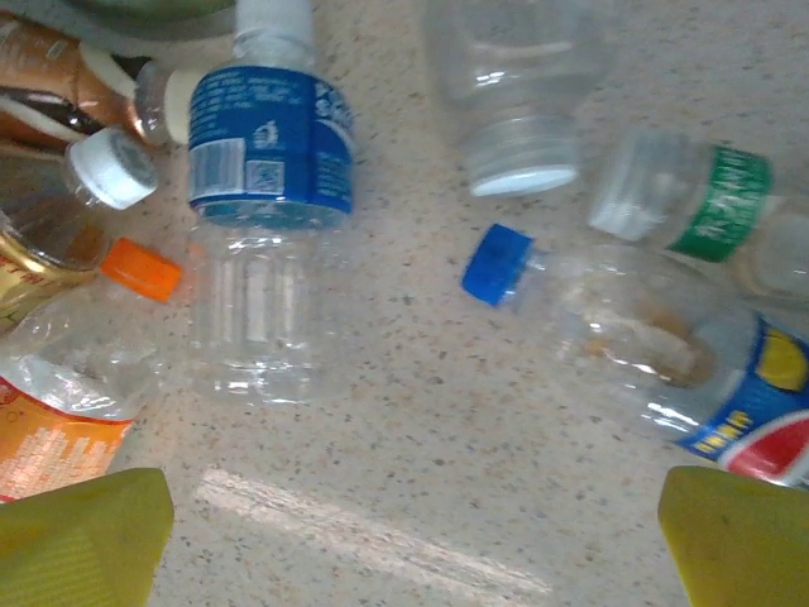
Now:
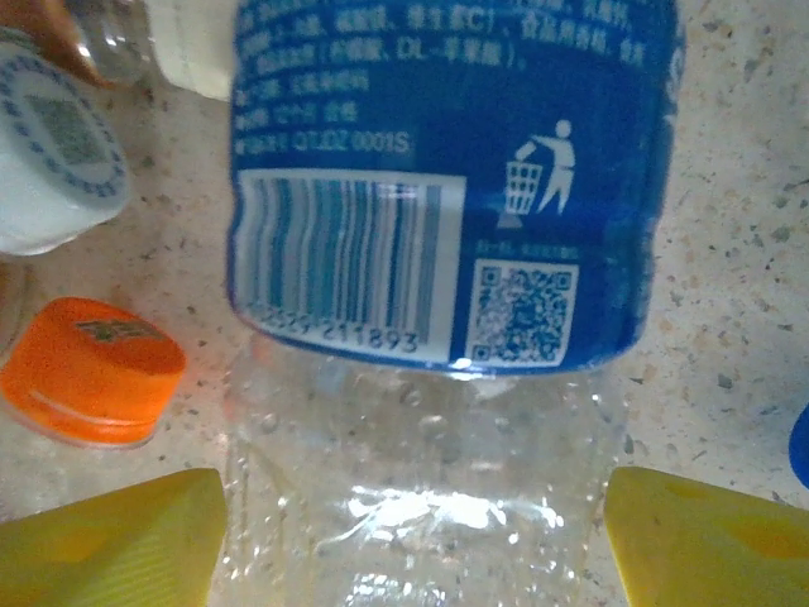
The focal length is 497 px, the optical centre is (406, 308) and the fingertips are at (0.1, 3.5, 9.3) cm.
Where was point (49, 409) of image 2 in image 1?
[123, 275]
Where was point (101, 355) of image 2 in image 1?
[145, 254]
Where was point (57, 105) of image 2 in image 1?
[131, 150]
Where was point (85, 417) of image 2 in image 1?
[138, 282]
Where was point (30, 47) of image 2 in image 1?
[122, 129]
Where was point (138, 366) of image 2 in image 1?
[161, 261]
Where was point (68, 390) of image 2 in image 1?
[131, 268]
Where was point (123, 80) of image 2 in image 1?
[155, 142]
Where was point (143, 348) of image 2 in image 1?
[163, 257]
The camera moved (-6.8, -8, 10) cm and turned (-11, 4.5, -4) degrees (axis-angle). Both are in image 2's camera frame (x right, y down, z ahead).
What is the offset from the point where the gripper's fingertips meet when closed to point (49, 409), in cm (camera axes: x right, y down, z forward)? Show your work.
Match in image 1: (123, 275)
Lens distortion: small
Corrected for the turn = (123, 275) rotated by (11, -4.5, 4) degrees = (64, 149)
Shift in y = 149 - 409 = -260 px
Pixels from centre = 149 - 308 = -159 px
Depth = (focal length × move down - pixels from centre × move ahead) / shift = (497 × (-8) - (-159) × 10) / (-260) = (-3976 - (-1590)) / (-260) = -2386 / (-260) = 9.2 cm
Right of the camera = (x - centre x) × depth / focal length = (49 - 406) × 9.2 / 497 = -6.6 cm
Down from the camera = (y - centre y) × depth / focal length = (409 - 308) × 9.2 / 497 = 1.9 cm
Offset = (right, down, depth) - fingertips = (-6.6, 1.9, 9.2) - (0.1, 3.5, 9.3) = (-6.7, -1.6, -0.1) cm
Between the fingers? no
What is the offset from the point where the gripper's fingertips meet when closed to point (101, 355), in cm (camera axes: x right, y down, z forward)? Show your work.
Match in image 1: (145, 254)
Lens distortion: small
Corrected for the turn = (145, 254) rotated by (11, -4.5, 4) degrees = (88, 127)
Shift in y = 127 - 355 = -228 px
Pixels from centre = 127 - 308 = -181 px
Depth = (focal length × move down - pixels from centre × move ahead) / shift = (497 × (-8) - (-181) × 10) / (-228) = (-3976 - (-1810)) / (-228) = -2166 / (-228) = 9.5 cm
Right of the camera = (x - centre x) × depth / focal length = (101 - 406) × 9.5 / 497 = -5.8 cm
Down from the camera = (y - centre y) × depth / focal length = (355 - 308) × 9.5 / 497 = 0.9 cm
Offset = (right, down, depth) - fingertips = (-5.8, 0.9, 9.5) - (0.1, 3.5, 9.3) = (-5.9, -2.6, 0.2) cm
Between the fingers? no
